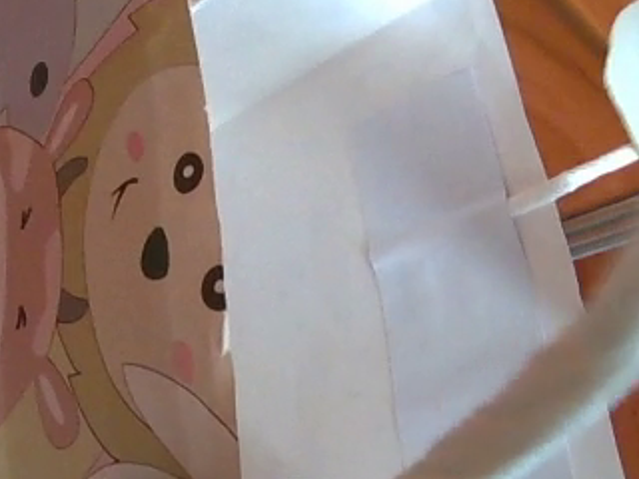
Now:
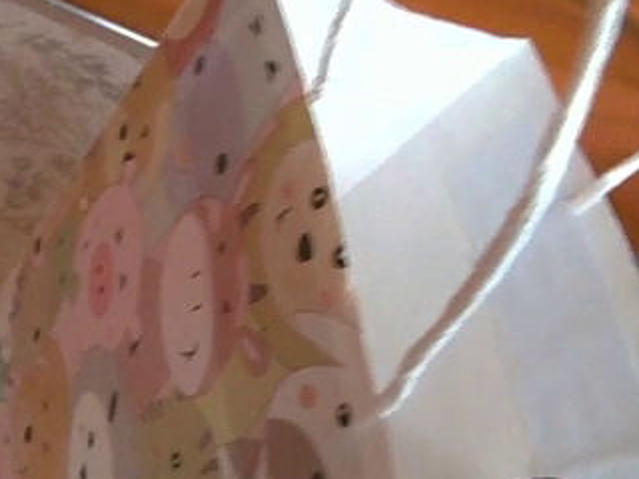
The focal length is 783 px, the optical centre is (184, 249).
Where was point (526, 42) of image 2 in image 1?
out of view
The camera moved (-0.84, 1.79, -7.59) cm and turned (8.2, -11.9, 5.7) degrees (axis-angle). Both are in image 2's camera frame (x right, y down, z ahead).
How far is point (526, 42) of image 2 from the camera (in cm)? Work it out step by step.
Same point in image 1: out of view, so can't triangulate
Depth ≈ 25.9 cm
